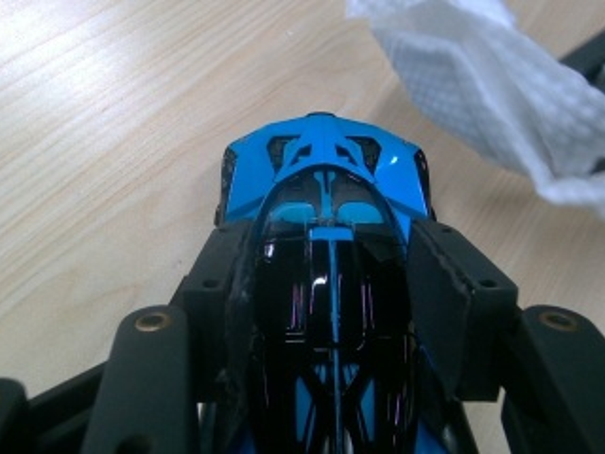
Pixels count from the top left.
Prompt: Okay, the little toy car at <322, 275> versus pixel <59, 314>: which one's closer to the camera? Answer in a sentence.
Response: Between pixel <59, 314> and the little toy car at <322, 275>, the nearer to the camera turns out to be the little toy car at <322, 275>.

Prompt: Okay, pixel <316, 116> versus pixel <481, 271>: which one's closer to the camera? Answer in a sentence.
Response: Between pixel <481, 271> and pixel <316, 116>, the nearer to the camera turns out to be pixel <481, 271>.

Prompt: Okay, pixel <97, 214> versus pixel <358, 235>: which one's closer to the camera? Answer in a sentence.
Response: Between pixel <358, 235> and pixel <97, 214>, the nearer to the camera turns out to be pixel <358, 235>.

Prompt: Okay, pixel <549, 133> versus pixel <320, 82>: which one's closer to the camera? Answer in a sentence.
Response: Between pixel <320, 82> and pixel <549, 133>, the nearer to the camera turns out to be pixel <549, 133>.

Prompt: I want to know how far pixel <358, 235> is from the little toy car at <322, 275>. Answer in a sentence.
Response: Taking depth into account, pixel <358, 235> and the little toy car at <322, 275> are 14 mm apart.

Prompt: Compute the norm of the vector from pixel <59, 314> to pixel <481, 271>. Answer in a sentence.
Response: From pixel <59, 314> to pixel <481, 271> it is 127 mm.

